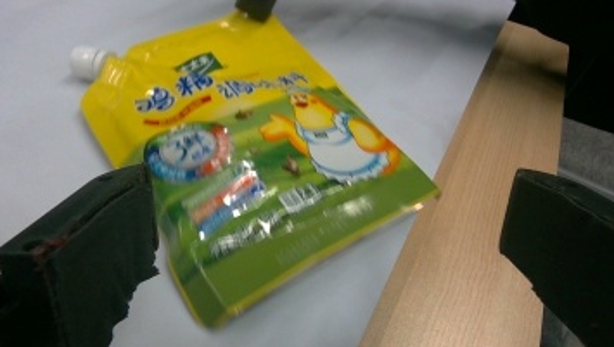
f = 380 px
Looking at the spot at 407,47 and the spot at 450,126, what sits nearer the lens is the spot at 450,126.
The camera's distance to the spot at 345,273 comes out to 17.0 centimeters.
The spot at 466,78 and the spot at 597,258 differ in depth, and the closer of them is the spot at 597,258.
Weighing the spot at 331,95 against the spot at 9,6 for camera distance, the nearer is the spot at 331,95.
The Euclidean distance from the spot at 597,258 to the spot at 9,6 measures 39.5 centimeters.
